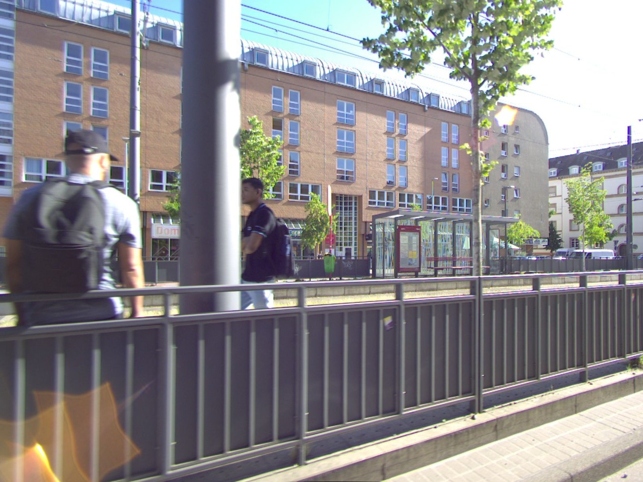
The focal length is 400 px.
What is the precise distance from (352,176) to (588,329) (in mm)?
37039

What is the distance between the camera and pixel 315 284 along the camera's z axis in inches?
87.5

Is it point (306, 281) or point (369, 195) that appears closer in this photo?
point (306, 281)

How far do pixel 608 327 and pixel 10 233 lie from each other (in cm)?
466

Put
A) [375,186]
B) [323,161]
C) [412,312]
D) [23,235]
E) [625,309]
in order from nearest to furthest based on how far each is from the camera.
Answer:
[23,235] < [625,309] < [412,312] < [323,161] < [375,186]

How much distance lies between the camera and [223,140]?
2.25 meters

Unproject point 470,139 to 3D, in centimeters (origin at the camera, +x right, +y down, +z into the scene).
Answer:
(151, -99, 394)

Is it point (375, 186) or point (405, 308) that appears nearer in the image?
point (405, 308)

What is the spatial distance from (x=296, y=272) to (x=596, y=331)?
2878mm

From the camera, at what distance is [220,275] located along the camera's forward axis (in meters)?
2.21

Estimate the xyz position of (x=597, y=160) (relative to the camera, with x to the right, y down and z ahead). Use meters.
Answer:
(47.91, -13.39, 66.75)

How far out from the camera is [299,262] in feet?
11.2

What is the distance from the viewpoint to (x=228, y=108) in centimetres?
229

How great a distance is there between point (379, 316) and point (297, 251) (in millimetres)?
5168

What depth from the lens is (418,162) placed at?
4357cm

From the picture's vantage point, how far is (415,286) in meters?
14.2

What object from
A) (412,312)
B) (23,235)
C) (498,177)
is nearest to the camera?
(23,235)

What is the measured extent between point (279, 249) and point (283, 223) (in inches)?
8.4

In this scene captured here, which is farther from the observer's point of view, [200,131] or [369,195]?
[369,195]

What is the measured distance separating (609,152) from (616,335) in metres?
81.1

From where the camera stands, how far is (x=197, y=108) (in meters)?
2.17

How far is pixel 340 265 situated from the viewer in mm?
16725

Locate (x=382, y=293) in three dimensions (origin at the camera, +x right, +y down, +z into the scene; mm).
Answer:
(1913, 1562, 12243)
